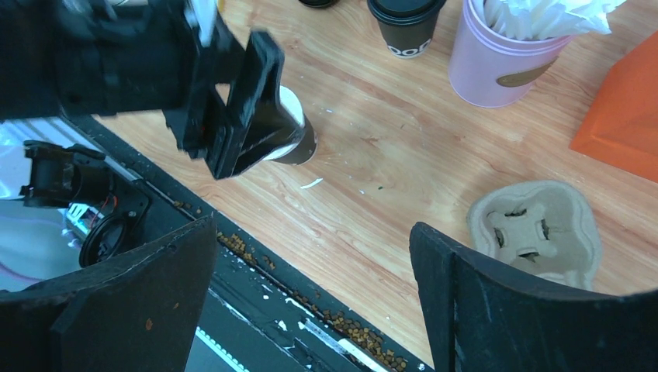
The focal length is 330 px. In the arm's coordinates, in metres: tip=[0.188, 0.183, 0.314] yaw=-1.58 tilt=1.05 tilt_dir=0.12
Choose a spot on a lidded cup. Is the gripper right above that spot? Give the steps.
Lidded cup: pixel (406, 23)
Where the gripper would land: (378, 233)
Offset right in the image ≈ 0.048 m
Offset up in the image ≈ 0.219 m
Image right, in the arm's axes = (cos(yaw), sin(yaw)) = (cos(-1.58), sin(-1.58)) = (-0.009, -1.000)
Image up, in the arm's axes = (-sin(yaw), cos(yaw)) = (1.000, -0.009)
Move = offset right · image right + offset up · image up = 0.048 · (-0.009, -1.000) + 0.219 · (1.000, -0.009) = (0.219, -0.050) m
Goal = tip + move = (0.188, 0.183) + (0.219, -0.050) = (0.407, 0.133) m
Length of the move = √(0.219² + (-0.050)²) = 0.225 m
Lined up (within 0.02 m)? 0.225 ≥ 0.02, so no
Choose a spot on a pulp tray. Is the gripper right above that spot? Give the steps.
Pulp tray: pixel (536, 228)
Where the gripper would land: (378, 233)
Offset right in the image ≈ 0.172 m
Offset up in the image ≈ 0.003 m
Image right, in the arm's axes = (cos(yaw), sin(yaw)) = (cos(-1.58), sin(-1.58)) = (-0.009, -1.000)
Image up, in the arm's axes = (-sin(yaw), cos(yaw)) = (1.000, -0.009)
Move = offset right · image right + offset up · image up = 0.172 · (-0.009, -1.000) + 0.003 · (1.000, -0.009) = (0.001, -0.172) m
Goal = tip + move = (0.188, 0.183) + (0.001, -0.172) = (0.189, 0.011) m
Length of the move = √(0.001² + (-0.172)²) = 0.172 m
Lined up (within 0.02 m)? 0.172 ≥ 0.02, so no
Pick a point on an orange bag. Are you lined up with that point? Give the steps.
Orange bag: pixel (621, 132)
Where the gripper would land: (378, 233)
Offset right in the image ≈ 0.238 m
Offset up in the image ≈ 0.089 m
Image right, in the arm's axes = (cos(yaw), sin(yaw)) = (cos(-1.58), sin(-1.58)) = (-0.009, -1.000)
Image up, in the arm's axes = (-sin(yaw), cos(yaw)) = (1.000, -0.009)
Move = offset right · image right + offset up · image up = 0.238 · (-0.009, -1.000) + 0.089 · (1.000, -0.009) = (0.087, -0.239) m
Goal = tip + move = (0.188, 0.183) + (0.087, -0.239) = (0.275, -0.056) m
Length of the move = √(0.087² + (-0.239)²) = 0.254 m
Lined up (within 0.02 m)? 0.254 ≥ 0.02, so no
